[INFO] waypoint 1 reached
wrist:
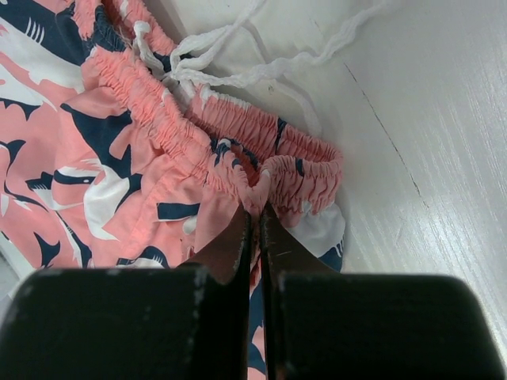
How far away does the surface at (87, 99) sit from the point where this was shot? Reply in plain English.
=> The image puts the surface at (87, 99) at a depth of 19.5 centimeters.
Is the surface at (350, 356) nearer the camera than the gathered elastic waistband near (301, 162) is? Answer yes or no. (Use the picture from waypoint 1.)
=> yes
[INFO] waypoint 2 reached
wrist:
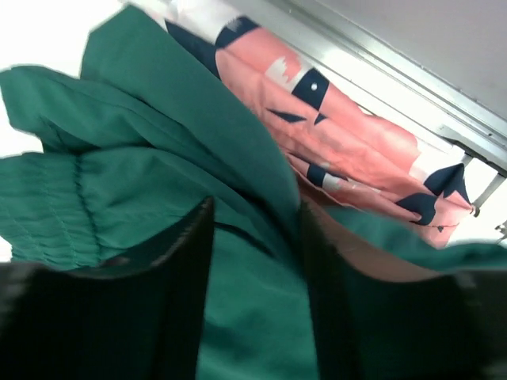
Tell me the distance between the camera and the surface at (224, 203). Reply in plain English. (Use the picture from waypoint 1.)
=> The surface at (224, 203) is at a depth of 16.6 centimeters.
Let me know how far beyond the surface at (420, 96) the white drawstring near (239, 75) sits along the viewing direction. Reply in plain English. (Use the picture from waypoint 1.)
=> Compared with the surface at (420, 96), the white drawstring near (239, 75) is farther from the lens by 3.6 centimeters.
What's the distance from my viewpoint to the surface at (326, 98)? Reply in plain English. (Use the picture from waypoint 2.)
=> The surface at (326, 98) lies at roughly 19.1 centimeters from the camera.
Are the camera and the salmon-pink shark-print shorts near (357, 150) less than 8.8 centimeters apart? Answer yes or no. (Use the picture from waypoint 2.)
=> no
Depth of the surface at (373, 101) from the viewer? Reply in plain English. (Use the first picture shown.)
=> Measured from the camera, the surface at (373, 101) is 14.7 centimeters away.
